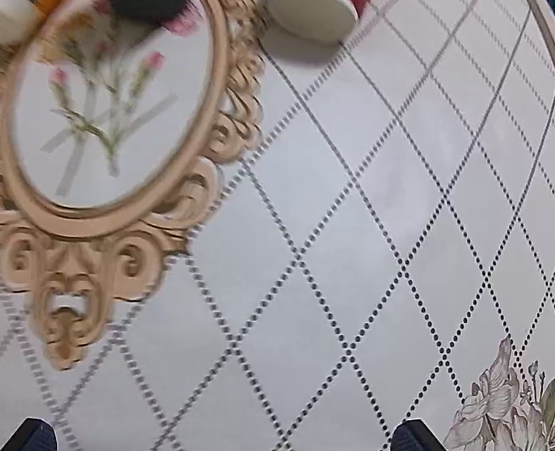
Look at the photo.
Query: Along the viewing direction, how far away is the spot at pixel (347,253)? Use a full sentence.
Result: The distance from the camera to the spot at pixel (347,253) is 24.5 centimeters.
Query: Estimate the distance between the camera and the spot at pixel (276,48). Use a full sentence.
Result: The spot at pixel (276,48) lies at roughly 27.8 centimeters from the camera.
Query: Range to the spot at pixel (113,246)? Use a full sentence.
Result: The estimated depth of the spot at pixel (113,246) from the camera is 22.7 centimeters.
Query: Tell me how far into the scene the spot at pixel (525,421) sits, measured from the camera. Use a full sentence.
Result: From where the picture was taken, the spot at pixel (525,421) is about 23.5 centimeters away.
